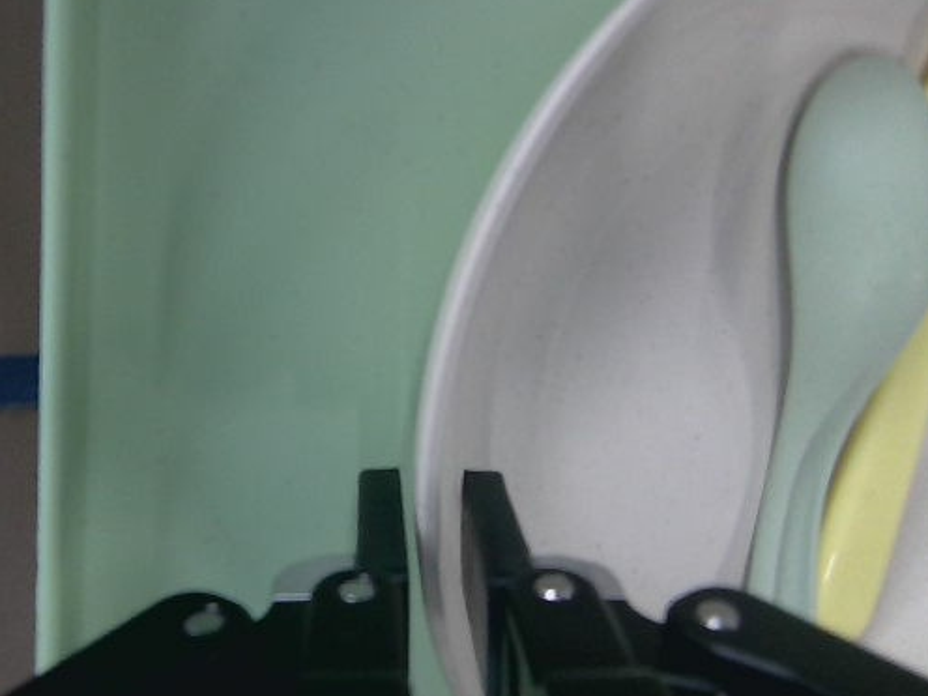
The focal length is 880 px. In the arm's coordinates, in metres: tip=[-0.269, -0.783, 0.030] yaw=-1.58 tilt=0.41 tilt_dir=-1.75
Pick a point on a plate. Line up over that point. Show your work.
Plate: pixel (607, 365)
Going straight down, the gripper lands at: (433, 529)
Gap right in the picture ≈ 0.048 m
Gap up in the picture ≈ 0.019 m
Picture right, in the arm's axes = (cos(yaw), sin(yaw)) = (cos(-1.58), sin(-1.58)) = (-0.009, -1.000)
Picture up, in the arm's axes = (-sin(yaw), cos(yaw)) = (1.000, -0.009)
Move = gap right · picture right + gap up · picture up = 0.048 · (-0.009, -1.000) + 0.019 · (1.000, -0.009) = (0.019, -0.048) m
New position = tip + move = (-0.269, -0.783) + (0.019, -0.048) = (-0.250, -0.831) m
Distance to move = √(0.019² + (-0.048)²) = 0.052 m
Lined up before the move (within 0.02 m)? 0.052 ≥ 0.02, so no
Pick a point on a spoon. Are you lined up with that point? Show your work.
Spoon: pixel (869, 174)
Going straight down, the gripper lands at: (433, 529)
Gap right in the picture ≈ 0.095 m
Gap up in the picture ≈ 0.059 m
Picture right, in the arm's axes = (cos(yaw), sin(yaw)) = (cos(-1.58), sin(-1.58)) = (-0.009, -1.000)
Picture up, in the arm's axes = (-sin(yaw), cos(yaw)) = (1.000, -0.009)
Move = gap right · picture right + gap up · picture up = 0.095 · (-0.009, -1.000) + 0.059 · (1.000, -0.009) = (0.058, -0.096) m
New position = tip + move = (-0.269, -0.783) + (0.058, -0.096) = (-0.211, -0.879) m
Distance to move = √(0.058² + (-0.096)²) = 0.112 m
Lined up (within 0.02 m)? 0.112 ≥ 0.02, so no
